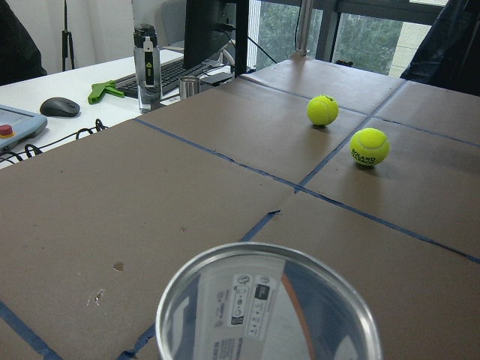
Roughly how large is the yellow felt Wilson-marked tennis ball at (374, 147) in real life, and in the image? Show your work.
Actual size ≈ 6.5 cm
Edges: (350, 147), (388, 147)
Size in the image = 388 − 350 = 38 px
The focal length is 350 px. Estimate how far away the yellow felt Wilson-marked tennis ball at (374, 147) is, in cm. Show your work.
Depth = focal length × actual size ÷ size in the image = 350 × 6.5 ÷ 38 = 59.9 cm
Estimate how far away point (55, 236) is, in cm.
44.0
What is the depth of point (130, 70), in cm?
134.6
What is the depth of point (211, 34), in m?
1.05
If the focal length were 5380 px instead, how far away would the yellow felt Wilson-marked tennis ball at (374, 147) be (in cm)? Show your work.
Depth = focal length × actual size ÷ size in the image = 5380 × 6.5 ÷ 38 = 920.3 cm
